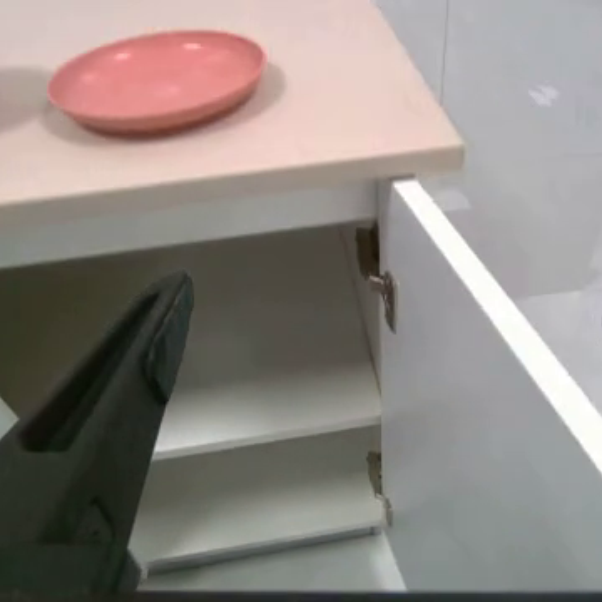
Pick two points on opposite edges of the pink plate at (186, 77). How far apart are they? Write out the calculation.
Physical size ~ 16.2 cm
Edges: (51, 100), (264, 65)
Apparent size = sqrt((264 - 51)**2 + (100 - 65)**2) = 216 px
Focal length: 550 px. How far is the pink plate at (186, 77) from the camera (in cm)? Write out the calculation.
Distance = focal length * physical size / apparent size = 550 * 16.2 / 216 = 41.2 cm
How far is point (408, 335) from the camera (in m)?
0.428
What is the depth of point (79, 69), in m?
0.446
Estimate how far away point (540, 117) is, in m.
1.043
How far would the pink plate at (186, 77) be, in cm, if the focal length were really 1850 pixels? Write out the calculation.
Distance = focal length * physical size / apparent size = 1850 * 16.2 / 216 = 138.8 cm
